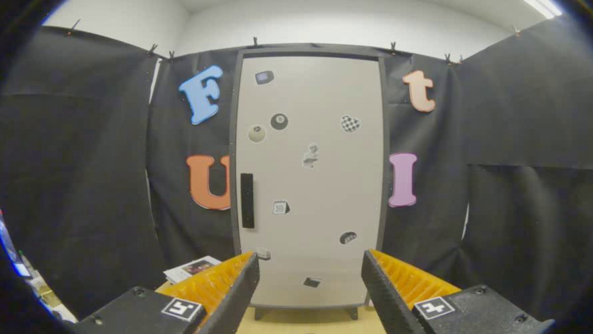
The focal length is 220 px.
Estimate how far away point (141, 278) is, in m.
0.839
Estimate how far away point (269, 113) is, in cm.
50.8
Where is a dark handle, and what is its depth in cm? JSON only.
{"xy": [247, 201], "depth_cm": 51.9}
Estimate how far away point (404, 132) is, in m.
1.045
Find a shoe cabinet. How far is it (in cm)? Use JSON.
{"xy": [311, 180], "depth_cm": 52.2}
